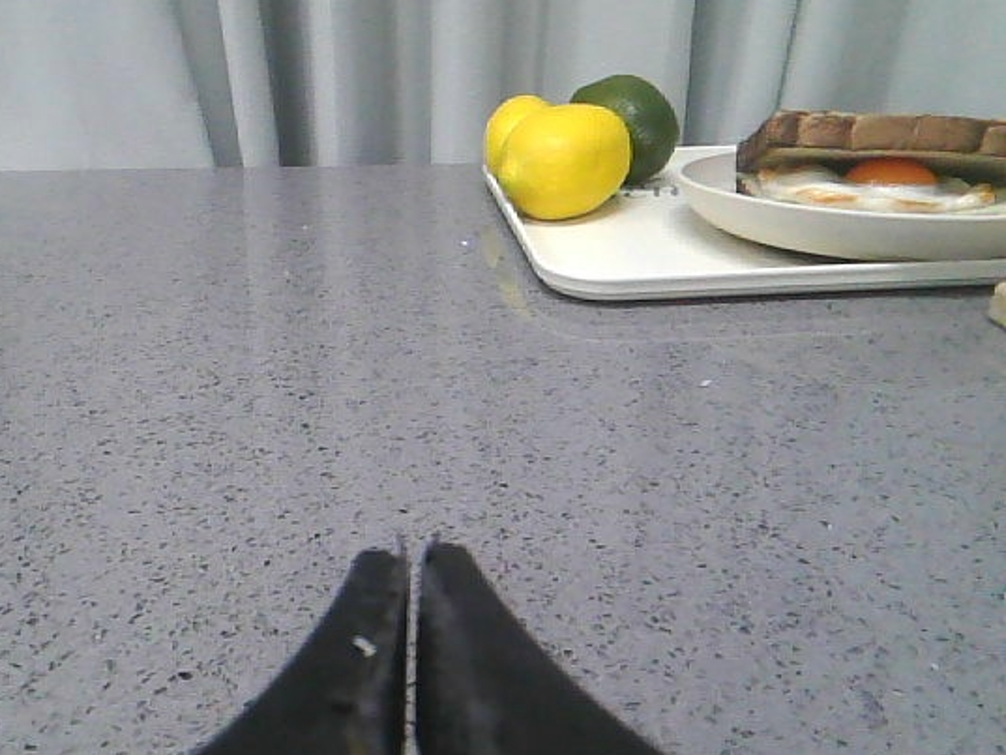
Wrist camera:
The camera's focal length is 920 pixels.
To grasp the lemon near (566, 154), the gripper must open about 7cm.
